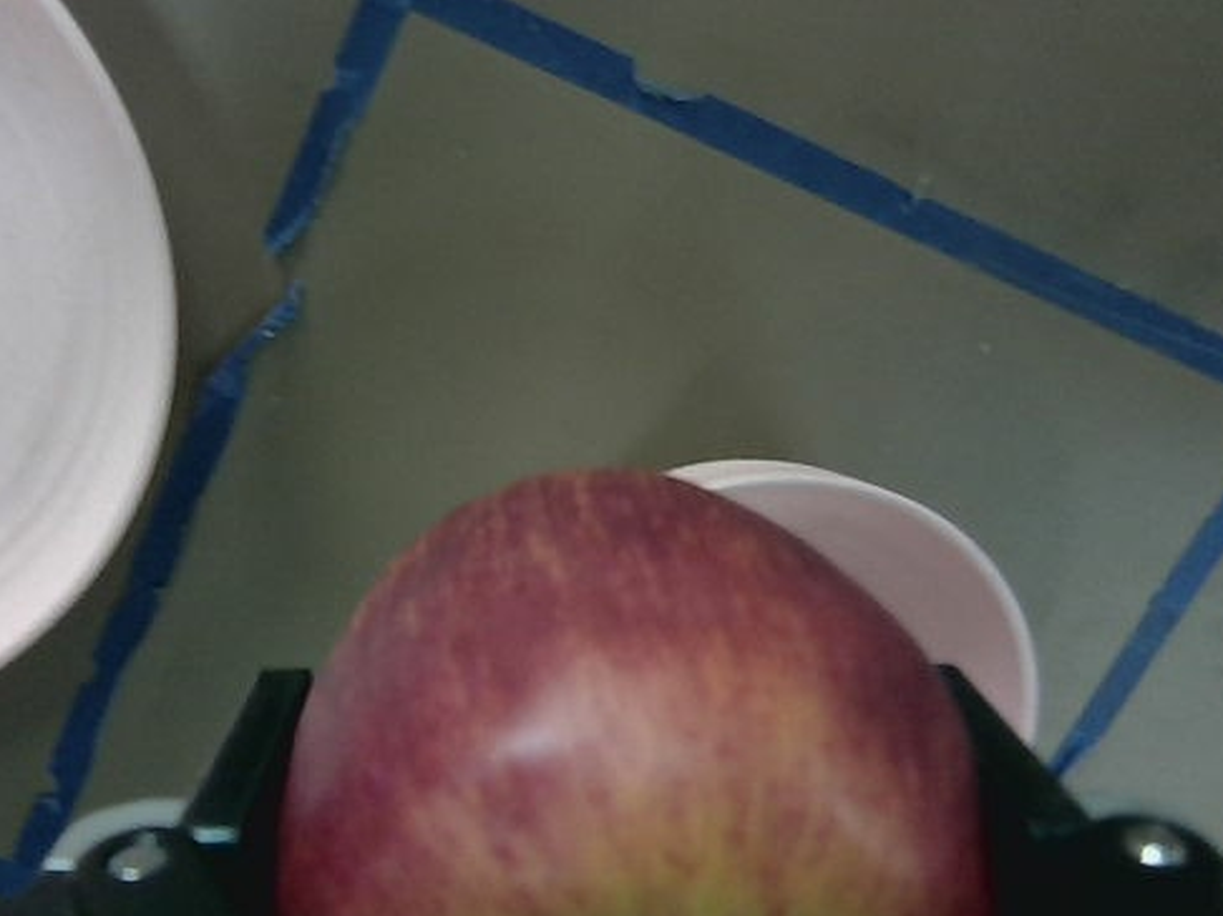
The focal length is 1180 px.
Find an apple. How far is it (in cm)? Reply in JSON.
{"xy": [632, 781], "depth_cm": 10.6}
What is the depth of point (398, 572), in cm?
14.0
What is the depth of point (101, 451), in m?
0.25
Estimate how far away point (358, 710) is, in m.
0.12
